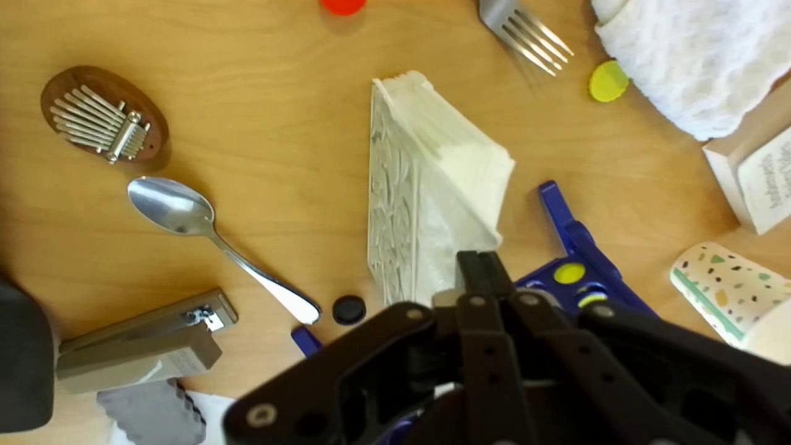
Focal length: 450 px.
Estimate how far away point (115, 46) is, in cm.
28.7
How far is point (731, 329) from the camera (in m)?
0.40
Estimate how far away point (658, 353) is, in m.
0.11
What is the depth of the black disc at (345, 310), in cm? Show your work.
Physical size ≈ 3.2 cm
Endpoints: (332, 310), (366, 310)
Apparent size = 366 - 332 = 34 px
Depth = focal length × physical size / apparent size = 450 × 3.2 / 34 = 42.4 cm
